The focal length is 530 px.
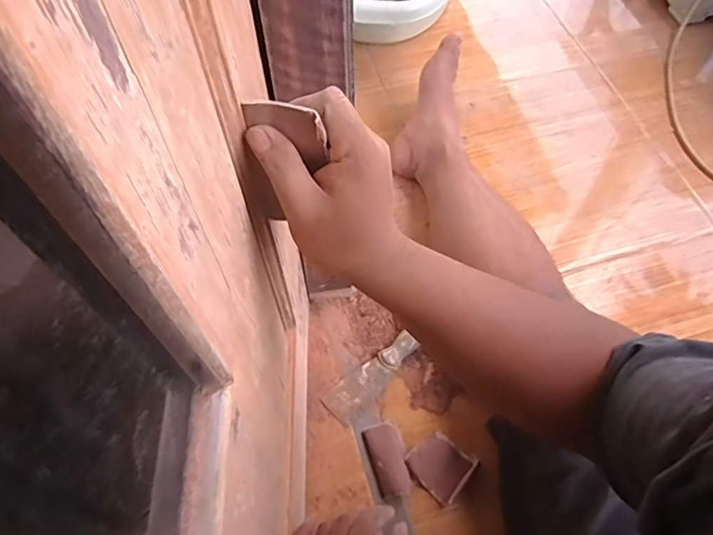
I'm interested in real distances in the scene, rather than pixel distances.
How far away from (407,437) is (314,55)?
1.487ft

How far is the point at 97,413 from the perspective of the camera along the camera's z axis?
6.38 inches

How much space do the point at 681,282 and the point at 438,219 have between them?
0.366m

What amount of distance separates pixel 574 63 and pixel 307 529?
0.963 meters

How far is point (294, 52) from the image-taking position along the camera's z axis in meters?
0.398

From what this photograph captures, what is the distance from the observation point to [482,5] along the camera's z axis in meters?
1.099

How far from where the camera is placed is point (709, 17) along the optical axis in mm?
1054

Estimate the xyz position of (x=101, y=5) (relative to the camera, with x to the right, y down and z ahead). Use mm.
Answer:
(-72, -75, 151)

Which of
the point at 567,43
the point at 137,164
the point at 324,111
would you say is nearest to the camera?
the point at 137,164

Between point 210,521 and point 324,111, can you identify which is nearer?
point 210,521

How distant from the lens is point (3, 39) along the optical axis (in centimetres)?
9.9

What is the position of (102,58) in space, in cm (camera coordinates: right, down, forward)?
(-7.2, -6.0, 15.1)

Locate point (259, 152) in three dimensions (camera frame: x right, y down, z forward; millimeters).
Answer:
(-59, -71, 326)

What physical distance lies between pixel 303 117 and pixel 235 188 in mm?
58

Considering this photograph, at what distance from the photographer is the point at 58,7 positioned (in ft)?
0.421

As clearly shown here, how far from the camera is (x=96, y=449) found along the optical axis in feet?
0.528

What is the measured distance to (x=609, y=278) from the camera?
769 mm

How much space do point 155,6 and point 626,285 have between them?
0.737 m

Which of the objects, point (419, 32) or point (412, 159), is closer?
point (412, 159)

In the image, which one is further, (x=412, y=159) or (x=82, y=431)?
(x=412, y=159)

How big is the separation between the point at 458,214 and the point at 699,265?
14.77 inches

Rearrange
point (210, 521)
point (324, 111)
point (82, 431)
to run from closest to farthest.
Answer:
1. point (82, 431)
2. point (210, 521)
3. point (324, 111)

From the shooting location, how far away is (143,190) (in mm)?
178
